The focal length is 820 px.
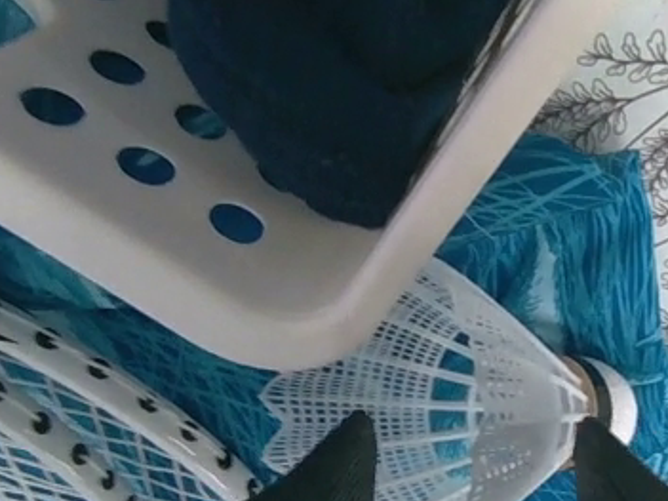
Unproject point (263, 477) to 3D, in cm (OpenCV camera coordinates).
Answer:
(-1.5, 4.9, 18.0)

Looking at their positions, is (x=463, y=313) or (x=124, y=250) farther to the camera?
(x=463, y=313)

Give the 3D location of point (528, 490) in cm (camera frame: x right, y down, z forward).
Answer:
(3.6, 4.5, 14.6)

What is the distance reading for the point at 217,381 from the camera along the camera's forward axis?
173 mm

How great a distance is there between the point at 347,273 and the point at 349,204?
0.01 metres

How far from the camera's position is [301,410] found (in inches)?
6.49

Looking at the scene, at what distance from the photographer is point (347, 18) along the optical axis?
0.09m

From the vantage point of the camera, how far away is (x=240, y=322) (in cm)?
11.3

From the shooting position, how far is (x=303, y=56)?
0.10 metres

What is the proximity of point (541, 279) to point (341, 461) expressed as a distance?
0.279ft

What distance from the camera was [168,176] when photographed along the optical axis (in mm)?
123

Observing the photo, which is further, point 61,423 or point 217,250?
point 61,423

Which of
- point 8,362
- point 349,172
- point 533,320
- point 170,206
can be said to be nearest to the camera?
point 349,172

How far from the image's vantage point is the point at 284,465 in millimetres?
169

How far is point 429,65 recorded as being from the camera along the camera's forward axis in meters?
0.09

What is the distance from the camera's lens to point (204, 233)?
0.12 metres

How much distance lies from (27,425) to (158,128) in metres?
0.07

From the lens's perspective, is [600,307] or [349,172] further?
[600,307]

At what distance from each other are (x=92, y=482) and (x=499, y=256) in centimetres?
9.9

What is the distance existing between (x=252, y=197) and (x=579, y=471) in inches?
2.52

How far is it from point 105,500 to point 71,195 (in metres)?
0.09

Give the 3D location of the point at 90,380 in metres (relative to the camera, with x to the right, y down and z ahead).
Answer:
(-0.045, 0.025, 0.163)

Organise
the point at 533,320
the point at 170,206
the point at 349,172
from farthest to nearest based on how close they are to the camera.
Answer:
1. the point at 533,320
2. the point at 170,206
3. the point at 349,172
